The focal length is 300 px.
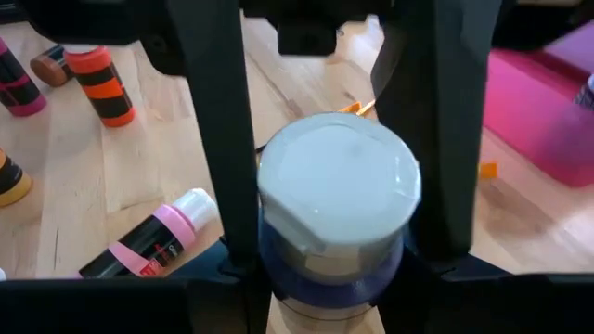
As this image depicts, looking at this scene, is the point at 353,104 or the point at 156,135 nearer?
the point at 156,135

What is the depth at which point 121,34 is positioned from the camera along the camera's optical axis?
0.108 meters

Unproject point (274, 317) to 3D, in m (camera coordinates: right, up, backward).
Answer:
(-0.013, -0.096, -0.188)

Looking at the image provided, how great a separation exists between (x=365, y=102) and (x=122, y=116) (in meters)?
0.256

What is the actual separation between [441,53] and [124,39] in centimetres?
10.5

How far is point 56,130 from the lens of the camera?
299 mm

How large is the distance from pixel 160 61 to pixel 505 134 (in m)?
0.320

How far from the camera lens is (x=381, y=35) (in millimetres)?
450

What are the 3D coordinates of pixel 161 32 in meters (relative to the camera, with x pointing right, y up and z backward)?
(-0.039, 0.038, -0.088)

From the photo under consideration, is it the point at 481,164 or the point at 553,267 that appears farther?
the point at 481,164

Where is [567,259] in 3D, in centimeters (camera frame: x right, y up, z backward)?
(19.8, -7.0, -21.8)

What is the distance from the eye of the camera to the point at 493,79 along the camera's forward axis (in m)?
0.283

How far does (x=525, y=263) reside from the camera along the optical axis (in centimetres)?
21.4

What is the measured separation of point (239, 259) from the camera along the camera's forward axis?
0.214 feet

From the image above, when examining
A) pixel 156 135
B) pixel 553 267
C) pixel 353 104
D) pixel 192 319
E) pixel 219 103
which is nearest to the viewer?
pixel 192 319

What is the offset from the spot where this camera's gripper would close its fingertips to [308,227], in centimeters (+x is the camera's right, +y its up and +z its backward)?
(-0.9, 0.9, 6.5)

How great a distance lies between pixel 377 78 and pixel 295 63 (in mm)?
309

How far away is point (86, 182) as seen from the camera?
0.256m

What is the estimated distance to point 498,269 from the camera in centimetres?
6.1

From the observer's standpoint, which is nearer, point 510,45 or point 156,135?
point 510,45

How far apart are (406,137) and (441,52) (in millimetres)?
21

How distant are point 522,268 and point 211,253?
0.238m

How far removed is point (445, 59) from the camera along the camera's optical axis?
0.060 m

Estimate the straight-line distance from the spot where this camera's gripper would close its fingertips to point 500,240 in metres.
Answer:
0.191

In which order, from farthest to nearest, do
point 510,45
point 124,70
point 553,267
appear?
1. point 124,70
2. point 553,267
3. point 510,45

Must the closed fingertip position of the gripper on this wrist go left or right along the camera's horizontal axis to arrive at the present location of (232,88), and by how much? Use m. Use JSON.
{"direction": "left", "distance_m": 0.022}

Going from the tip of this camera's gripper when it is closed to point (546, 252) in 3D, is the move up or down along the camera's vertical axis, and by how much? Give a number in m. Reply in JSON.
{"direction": "down", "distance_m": 0.047}
